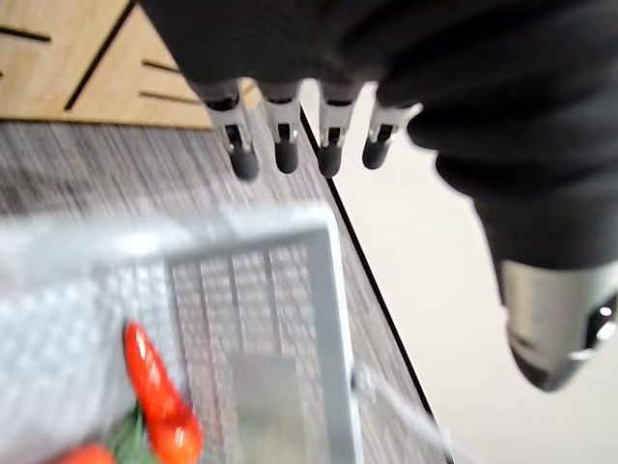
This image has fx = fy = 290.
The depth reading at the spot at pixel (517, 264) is 86 mm.
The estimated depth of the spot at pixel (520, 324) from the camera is 99 mm.
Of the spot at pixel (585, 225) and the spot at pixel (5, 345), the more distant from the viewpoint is the spot at pixel (5, 345).
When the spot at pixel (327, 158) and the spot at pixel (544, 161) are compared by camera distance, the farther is the spot at pixel (327, 158).
